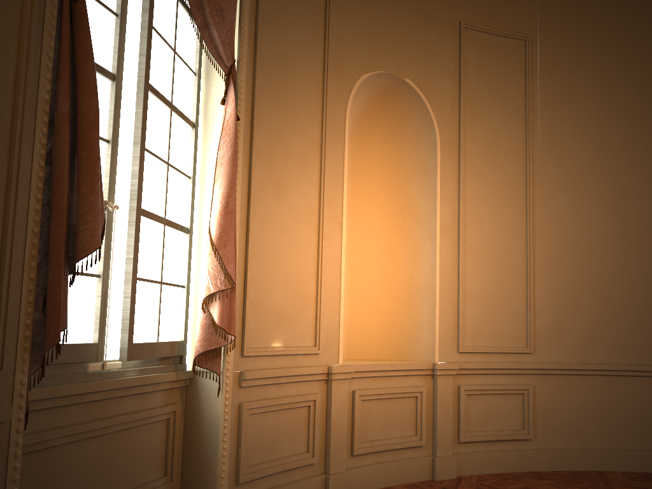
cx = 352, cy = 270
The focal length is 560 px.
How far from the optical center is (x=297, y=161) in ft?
12.2

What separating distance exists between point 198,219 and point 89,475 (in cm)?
147

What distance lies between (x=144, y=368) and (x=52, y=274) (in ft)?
3.39

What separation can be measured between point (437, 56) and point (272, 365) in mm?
2931

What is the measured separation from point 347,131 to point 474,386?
2255 mm

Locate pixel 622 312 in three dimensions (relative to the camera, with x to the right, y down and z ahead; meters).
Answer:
(2.35, 0.36, 4.90)

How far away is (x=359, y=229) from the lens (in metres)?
4.71

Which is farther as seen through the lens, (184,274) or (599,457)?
(599,457)

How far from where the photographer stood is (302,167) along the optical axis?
3.76 meters

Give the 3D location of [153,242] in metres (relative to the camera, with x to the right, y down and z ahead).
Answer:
(-1.00, -0.14, 2.84)

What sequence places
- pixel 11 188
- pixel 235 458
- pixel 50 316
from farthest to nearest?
pixel 235 458 → pixel 50 316 → pixel 11 188

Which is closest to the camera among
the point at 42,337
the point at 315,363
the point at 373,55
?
the point at 42,337

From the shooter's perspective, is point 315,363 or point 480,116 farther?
point 480,116

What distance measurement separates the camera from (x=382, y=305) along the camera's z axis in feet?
15.5

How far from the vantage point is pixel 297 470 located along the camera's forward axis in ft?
11.8

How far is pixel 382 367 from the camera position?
413 cm

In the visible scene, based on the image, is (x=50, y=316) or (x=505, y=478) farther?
(x=505, y=478)

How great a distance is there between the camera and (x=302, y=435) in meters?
3.65

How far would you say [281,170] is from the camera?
360 centimetres

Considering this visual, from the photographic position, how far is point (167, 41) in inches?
117

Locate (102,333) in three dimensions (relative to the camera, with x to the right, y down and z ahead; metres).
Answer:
(-1.14, 0.29, 2.57)

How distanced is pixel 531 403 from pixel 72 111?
13.2ft

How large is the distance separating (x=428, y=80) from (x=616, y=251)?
87.2 inches
